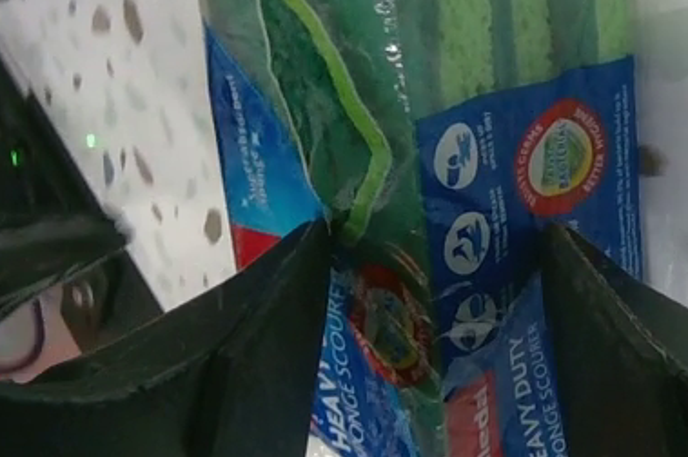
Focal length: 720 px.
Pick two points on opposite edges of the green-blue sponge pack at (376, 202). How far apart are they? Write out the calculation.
Physical span: about 9.3 cm
Opposite edges: (231, 217), (636, 177)
Apparent span = sqrt((636 - 231)^2 + (217 - 177)^2) = 407 px
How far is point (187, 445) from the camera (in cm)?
6.6
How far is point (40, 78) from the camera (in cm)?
40.9
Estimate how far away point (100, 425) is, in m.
0.049
